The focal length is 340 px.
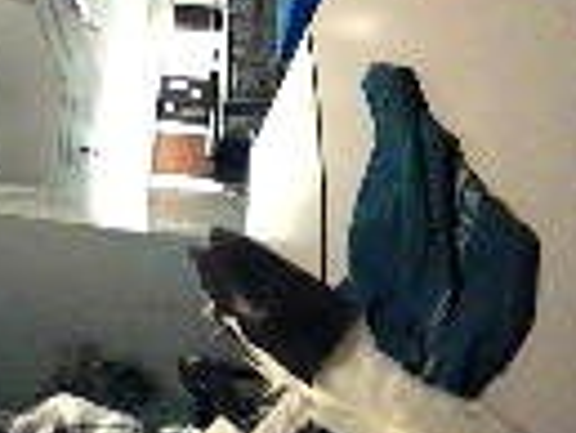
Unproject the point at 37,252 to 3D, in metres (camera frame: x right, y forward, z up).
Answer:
(-1.768, 2.001, -0.313)

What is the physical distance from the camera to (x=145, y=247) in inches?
88.56

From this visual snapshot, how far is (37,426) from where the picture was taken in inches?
19.70

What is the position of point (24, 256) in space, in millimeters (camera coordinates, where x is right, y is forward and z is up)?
(-1876, 1970, -356)

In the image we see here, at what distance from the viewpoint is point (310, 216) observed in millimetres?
758

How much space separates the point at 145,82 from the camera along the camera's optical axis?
4.939m

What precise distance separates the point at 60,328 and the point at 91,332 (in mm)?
252

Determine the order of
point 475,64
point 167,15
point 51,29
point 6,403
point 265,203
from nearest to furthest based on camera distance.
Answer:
point 475,64 < point 265,203 < point 6,403 < point 51,29 < point 167,15

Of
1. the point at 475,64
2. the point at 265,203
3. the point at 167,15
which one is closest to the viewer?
the point at 475,64

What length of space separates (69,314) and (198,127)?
13.526ft

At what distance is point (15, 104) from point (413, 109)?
4.591 m

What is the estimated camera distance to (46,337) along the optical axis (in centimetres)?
209.0

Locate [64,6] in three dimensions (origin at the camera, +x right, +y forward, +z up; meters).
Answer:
(-2.551, 2.980, 2.577)

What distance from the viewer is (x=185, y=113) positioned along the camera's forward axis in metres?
5.420

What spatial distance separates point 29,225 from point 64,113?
91.50 inches

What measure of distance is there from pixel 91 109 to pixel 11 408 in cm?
409.5

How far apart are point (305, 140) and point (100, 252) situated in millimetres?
1956

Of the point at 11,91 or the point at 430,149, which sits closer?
the point at 430,149

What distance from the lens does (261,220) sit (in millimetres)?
1279

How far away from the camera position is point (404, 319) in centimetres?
36.6

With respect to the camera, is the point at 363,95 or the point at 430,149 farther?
the point at 363,95

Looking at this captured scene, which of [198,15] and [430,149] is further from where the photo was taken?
[198,15]

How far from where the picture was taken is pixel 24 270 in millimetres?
1980
